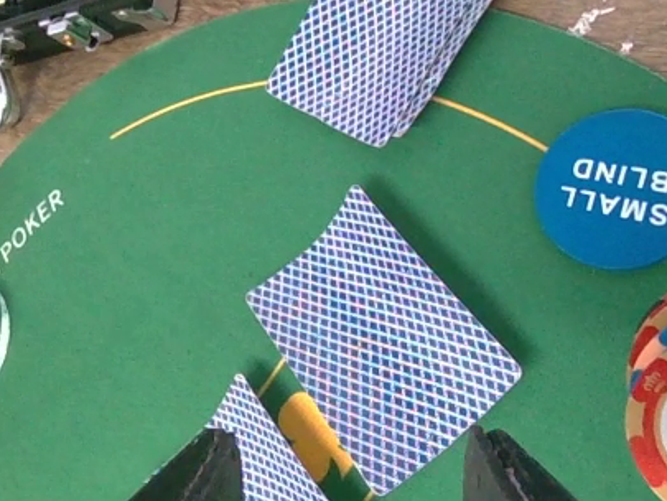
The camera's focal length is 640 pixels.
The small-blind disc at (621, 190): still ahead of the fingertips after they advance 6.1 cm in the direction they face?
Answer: yep
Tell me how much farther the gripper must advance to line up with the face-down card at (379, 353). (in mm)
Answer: roughly 102 mm
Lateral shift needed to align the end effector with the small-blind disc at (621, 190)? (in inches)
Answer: right 3.1 in
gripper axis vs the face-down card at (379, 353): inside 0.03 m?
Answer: nope
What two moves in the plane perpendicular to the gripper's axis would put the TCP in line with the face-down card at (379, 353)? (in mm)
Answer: right 9 mm / down 51 mm
